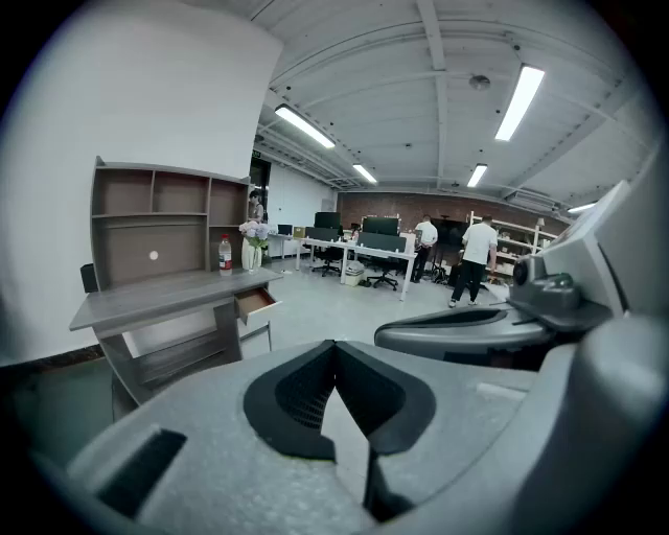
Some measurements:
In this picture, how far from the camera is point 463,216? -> ~380 centimetres
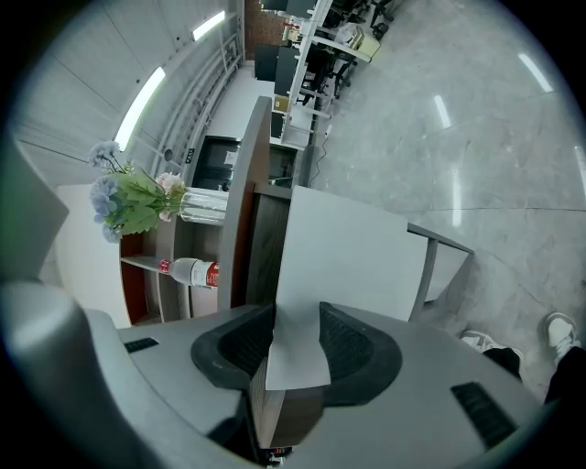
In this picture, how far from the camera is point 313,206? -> ~10 centimetres
